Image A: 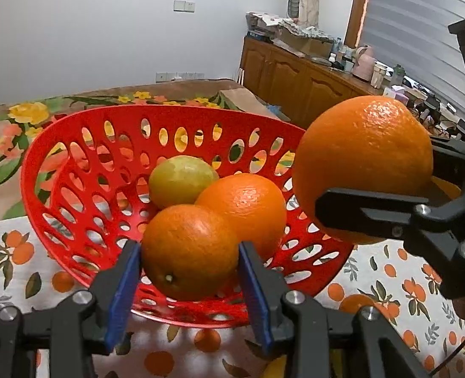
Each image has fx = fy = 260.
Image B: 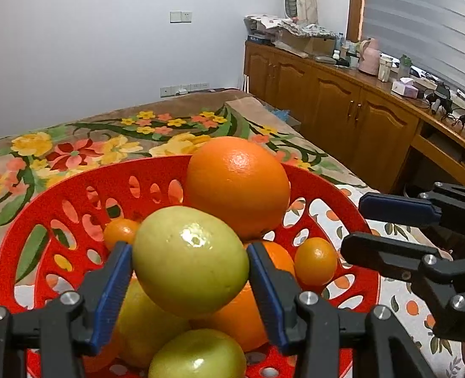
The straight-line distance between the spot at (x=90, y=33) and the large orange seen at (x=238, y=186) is 184 cm.
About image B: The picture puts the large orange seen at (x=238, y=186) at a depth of 17 cm.
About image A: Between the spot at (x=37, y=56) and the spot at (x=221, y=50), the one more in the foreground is the spot at (x=37, y=56).
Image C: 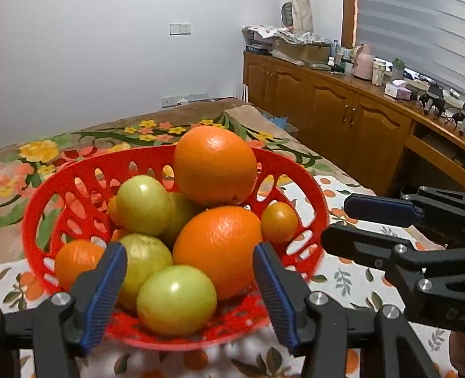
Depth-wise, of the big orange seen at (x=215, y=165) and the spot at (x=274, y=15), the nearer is the big orange seen at (x=215, y=165).
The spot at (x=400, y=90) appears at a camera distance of 115 cm.
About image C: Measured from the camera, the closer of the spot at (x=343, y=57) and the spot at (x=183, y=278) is the spot at (x=183, y=278).
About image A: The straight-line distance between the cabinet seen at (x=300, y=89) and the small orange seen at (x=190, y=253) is 180 cm.
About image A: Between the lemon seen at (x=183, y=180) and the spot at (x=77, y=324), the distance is 18 cm.
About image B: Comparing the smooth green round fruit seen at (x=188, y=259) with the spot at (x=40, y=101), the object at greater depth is the spot at (x=40, y=101).
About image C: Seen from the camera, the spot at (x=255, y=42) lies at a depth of 196 cm.
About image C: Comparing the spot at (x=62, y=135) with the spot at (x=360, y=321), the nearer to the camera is the spot at (x=360, y=321).
